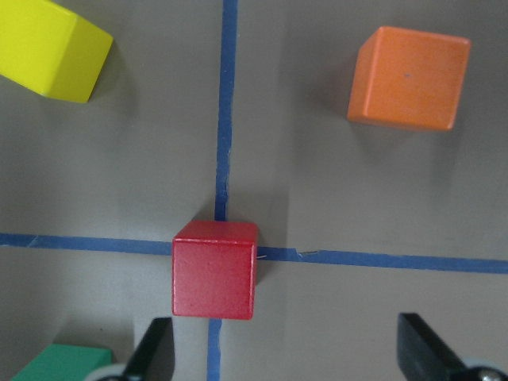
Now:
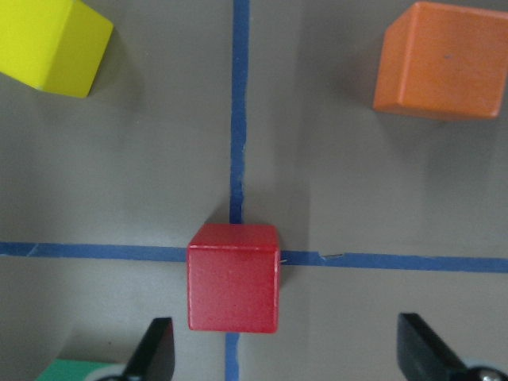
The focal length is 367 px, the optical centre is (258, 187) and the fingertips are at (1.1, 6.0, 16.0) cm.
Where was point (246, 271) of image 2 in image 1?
[225, 262]
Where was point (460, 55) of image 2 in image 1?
[419, 74]
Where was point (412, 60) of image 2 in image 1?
[375, 78]
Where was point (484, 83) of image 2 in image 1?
[440, 99]
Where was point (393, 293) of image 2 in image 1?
[363, 288]
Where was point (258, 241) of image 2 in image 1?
[238, 236]
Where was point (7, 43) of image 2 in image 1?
[16, 53]
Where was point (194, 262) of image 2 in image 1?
[178, 253]
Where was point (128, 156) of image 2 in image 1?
[124, 157]
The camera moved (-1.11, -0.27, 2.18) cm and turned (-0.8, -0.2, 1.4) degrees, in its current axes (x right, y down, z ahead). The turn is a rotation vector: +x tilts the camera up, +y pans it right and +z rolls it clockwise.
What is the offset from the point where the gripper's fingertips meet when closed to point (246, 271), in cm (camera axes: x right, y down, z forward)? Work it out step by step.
In image 1: (225, 262)
Lens distortion: small
With the camera's turn undone = (225, 262) rotated by (0.8, 0.2, -1.4) degrees = (228, 257)
Shift in x = 228 - 246 = -18 px
Pixels from centre = 228 - 258 = -30 px
Depth = (focal length * move right - pixels from centre * move ahead) / shift = (367 * (-1.11) - (-30) * 2.18) / (-18) = (-407.37 - (-65.4)) / (-18) = -341.97 / (-18) = 19.0 cm
Right of the camera = (x - centre x) * depth / focal length = (246 - 258) * 19.0 / 367 = -0.6 cm
Down from the camera = (y - centre y) * depth / focal length = (271 - 187) * 19.0 / 367 = 4.3 cm
Offset = (right, down, depth) - fingertips = (-0.6, 4.3, 19.0) - (1.1, 6.0, 16.0) = (-1.7, -1.7, 3.0) cm
Would the fingertips close on that exact spot? no
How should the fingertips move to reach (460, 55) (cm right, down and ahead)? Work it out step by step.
In image 1: (419, 74)
Lens distortion: small
With the camera's turn undone = (419, 74) rotated by (0.8, 0.2, -1.4) degrees = (418, 64)
Shift in x = 418 - 460 = -42 px
Pixels from centre = 418 - 258 = 160 px
Depth = (focal length * move right - pixels from centre * move ahead) / shift = (367 * (-1.11) - 160 * 2.18) / (-42) = (-407.37 - 348.8) / (-42) = -756.17 / (-42) = 18.0 cm
Right of the camera = (x - centre x) * depth / focal length = (460 - 258) * 18.0 / 367 = 9.9 cm
Down from the camera = (y - centre y) * depth / focal length = (55 - 187) * 18.0 / 367 = -6.5 cm
Offset = (right, down, depth) - fingertips = (9.9, -6.5, 18.0) - (1.1, 6.0, 16.0) = (8.8, -12.5, 2.0) cm
Would the fingertips close on that exact spot? no
